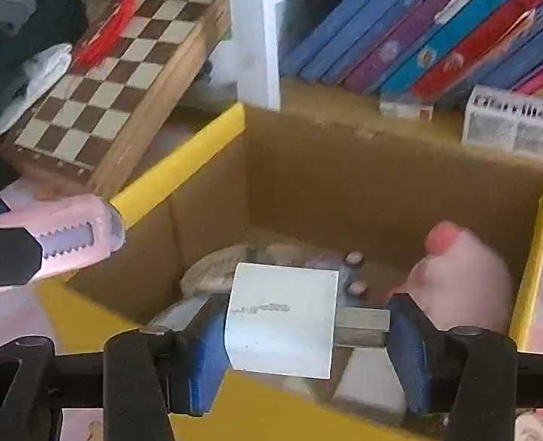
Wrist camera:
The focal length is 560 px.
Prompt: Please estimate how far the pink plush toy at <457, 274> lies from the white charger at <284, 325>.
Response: ~211 millimeters.

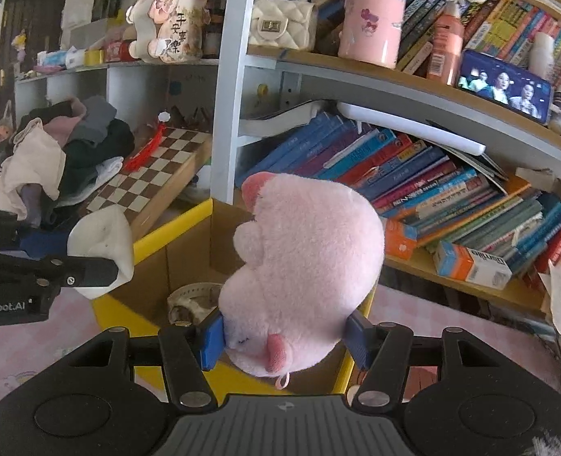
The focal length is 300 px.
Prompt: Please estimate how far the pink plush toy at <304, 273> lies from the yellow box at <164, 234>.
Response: ~250 millimeters.

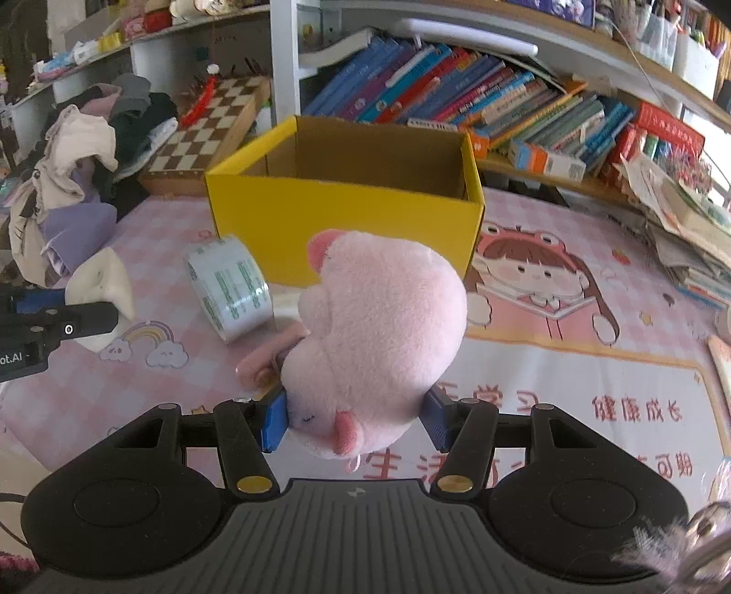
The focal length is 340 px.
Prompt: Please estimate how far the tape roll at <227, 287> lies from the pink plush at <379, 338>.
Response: ~151 millimeters.

